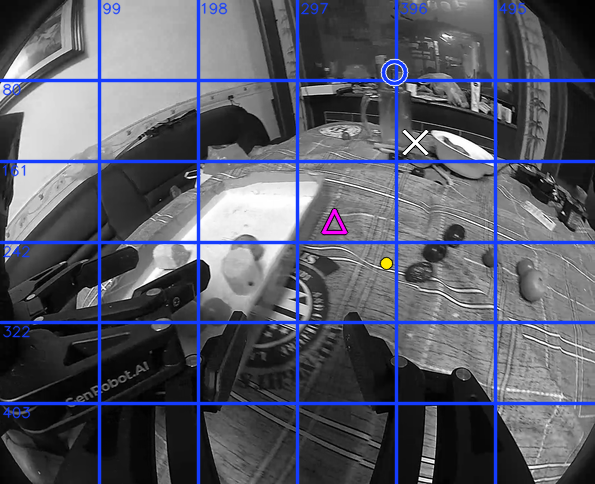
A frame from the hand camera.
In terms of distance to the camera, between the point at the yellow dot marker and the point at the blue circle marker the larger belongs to the point at the blue circle marker.
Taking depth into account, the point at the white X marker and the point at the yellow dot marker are 0.401 metres apart.
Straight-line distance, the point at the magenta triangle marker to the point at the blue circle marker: 1.162 metres.
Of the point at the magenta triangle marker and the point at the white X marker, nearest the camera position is the point at the magenta triangle marker.
